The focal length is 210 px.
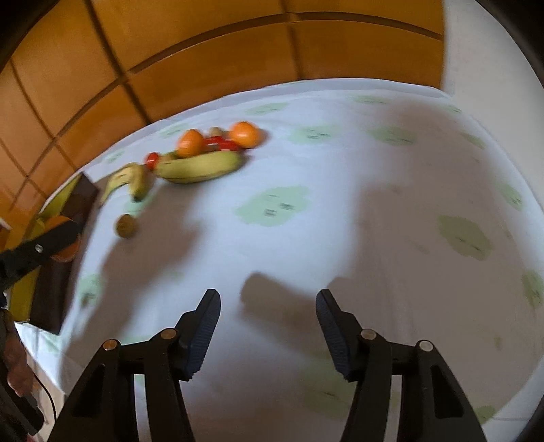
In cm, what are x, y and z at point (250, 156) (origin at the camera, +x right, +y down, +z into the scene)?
(-2.1, -9.7, 23.9)

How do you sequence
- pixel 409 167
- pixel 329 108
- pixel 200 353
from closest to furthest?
pixel 200 353
pixel 409 167
pixel 329 108

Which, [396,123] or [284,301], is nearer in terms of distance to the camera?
[284,301]

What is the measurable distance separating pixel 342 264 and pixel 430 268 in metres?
0.076

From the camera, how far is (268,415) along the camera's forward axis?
0.324 feet

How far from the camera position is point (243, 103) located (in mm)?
335

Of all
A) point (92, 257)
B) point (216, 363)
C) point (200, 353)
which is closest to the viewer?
point (200, 353)

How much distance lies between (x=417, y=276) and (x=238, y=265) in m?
0.142

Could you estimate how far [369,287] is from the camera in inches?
5.26

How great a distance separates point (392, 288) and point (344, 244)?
51mm

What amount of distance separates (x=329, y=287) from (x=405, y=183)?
13.6 cm

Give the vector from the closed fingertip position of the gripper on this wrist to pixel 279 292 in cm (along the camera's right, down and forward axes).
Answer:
(0.7, 0.3, 1.8)

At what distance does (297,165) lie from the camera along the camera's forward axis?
214 millimetres

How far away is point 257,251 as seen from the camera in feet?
0.557

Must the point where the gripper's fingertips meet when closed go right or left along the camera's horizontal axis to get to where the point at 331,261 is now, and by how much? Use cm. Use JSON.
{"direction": "right", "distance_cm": 4.7}

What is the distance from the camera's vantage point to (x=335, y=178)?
19.4 cm

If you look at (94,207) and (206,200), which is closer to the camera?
(206,200)

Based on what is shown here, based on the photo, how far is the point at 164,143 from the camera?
32.2 centimetres

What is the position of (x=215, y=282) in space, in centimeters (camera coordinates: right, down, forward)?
(-4.2, 3.6, 16.2)

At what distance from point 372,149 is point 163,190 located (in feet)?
0.874

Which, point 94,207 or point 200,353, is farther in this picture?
point 94,207

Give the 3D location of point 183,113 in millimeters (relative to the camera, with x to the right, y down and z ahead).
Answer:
(-192, -282, 386)

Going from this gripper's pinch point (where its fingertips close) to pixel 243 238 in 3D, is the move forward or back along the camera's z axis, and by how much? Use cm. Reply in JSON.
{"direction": "forward", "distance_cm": 5.0}

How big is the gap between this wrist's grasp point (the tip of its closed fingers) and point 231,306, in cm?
3.7

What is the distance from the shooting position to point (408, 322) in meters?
0.112

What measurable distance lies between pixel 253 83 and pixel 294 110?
0.178 metres

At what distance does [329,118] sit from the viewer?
0.839 feet
